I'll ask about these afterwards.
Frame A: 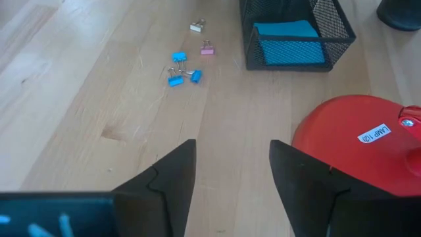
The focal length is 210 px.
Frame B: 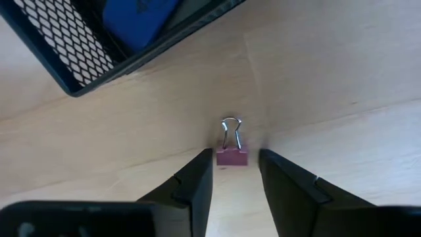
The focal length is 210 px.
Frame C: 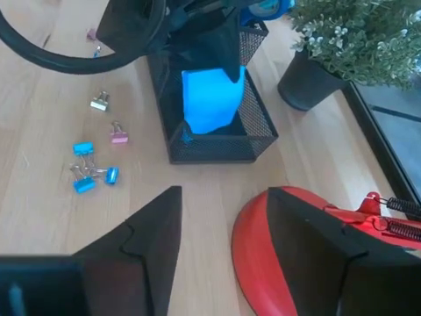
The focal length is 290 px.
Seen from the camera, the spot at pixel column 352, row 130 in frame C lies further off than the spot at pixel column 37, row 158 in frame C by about 9.8 in.
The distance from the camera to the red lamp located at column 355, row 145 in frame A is 7.5 in.
